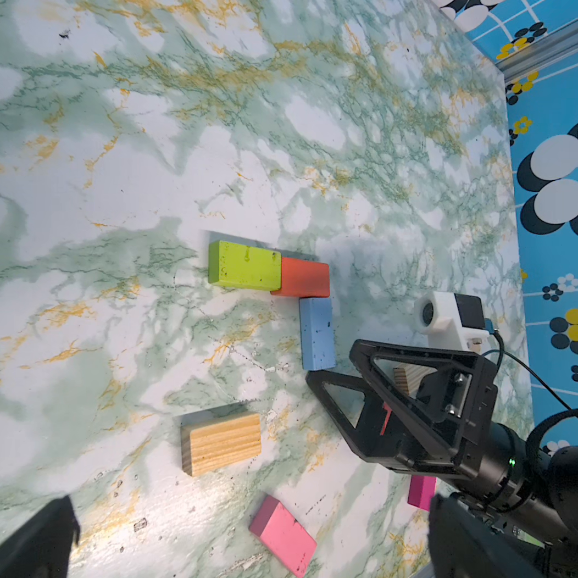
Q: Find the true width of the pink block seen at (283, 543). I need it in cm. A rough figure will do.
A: approx. 3 centimeters
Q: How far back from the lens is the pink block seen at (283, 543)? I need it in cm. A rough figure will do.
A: approx. 29 centimeters
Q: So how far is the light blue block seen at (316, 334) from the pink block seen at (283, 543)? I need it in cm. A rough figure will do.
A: approx. 16 centimeters
